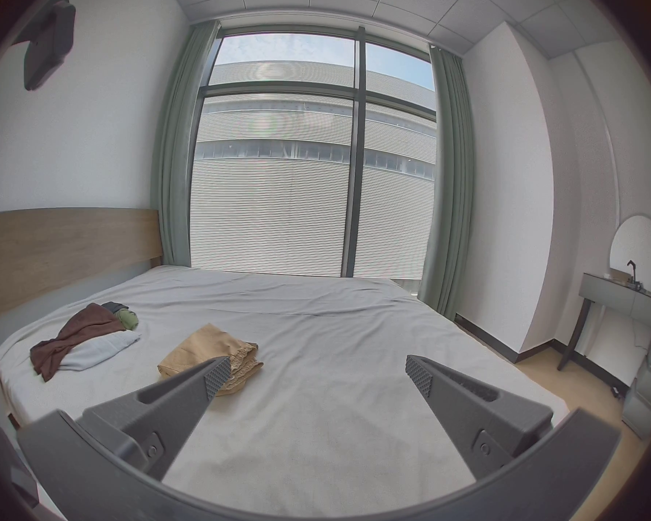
Operator: Estimate, in the real 3D scene, the distance from the spot at pixel (400, 141) to the spot at pixel (200, 110). Round it. Don't use digits.
Robot: one hundred eighty-four centimetres
Operator: 90 centimetres — is the spot at pixel (476, 363) closer than that to the camera?
Robot: yep
Operator: Estimate the distance from the camera to the spot at pixel (479, 320). Round it. Don't use digits.
Robot: one hundred thirty-one centimetres
Operator: At what distance from the camera does the spot at pixel (400, 141) appear? Round it. Don't use digits.
Robot: one hundred forty-five centimetres
Operator: Distance between the spot at pixel (479, 320) and the spot at pixel (393, 161) please
Round it. Don't use digits.
Robot: one hundred fifty-four centimetres
Operator: dist the spot at pixel (331, 99) to the spot at pixel (368, 169)? Round it. Don't use digits.
Robot: seventy-five centimetres
Operator: How far away does the spot at pixel (368, 169) sit from the point where this was shot? Round it. Don't use digits.
Robot: one hundred forty-six centimetres
